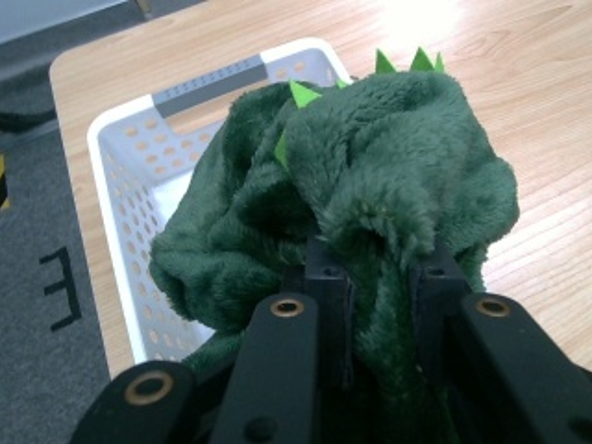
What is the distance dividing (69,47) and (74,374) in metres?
0.986

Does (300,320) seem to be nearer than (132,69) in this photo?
Yes

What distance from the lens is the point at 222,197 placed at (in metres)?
0.130

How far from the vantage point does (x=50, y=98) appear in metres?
1.234

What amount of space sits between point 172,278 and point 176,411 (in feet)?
0.234

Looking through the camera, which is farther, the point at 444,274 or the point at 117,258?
the point at 117,258

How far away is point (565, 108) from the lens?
317mm

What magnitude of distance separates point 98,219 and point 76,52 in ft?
0.653

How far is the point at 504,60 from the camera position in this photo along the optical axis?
347 mm

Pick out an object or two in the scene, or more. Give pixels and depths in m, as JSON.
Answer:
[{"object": "green plush cloth", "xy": [369, 185], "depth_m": 0.084}, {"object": "white basket", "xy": [117, 174], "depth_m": 0.275}]

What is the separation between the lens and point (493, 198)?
0.096 m

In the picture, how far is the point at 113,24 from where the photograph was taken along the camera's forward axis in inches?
51.10

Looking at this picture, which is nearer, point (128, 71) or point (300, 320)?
point (300, 320)

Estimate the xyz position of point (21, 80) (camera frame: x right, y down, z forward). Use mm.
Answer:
(-833, -431, 1280)

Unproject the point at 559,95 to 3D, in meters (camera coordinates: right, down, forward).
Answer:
(0.224, -0.108, 0.323)

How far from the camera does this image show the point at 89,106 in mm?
384

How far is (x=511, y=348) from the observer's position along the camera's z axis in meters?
0.059

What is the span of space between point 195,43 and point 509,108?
0.984ft
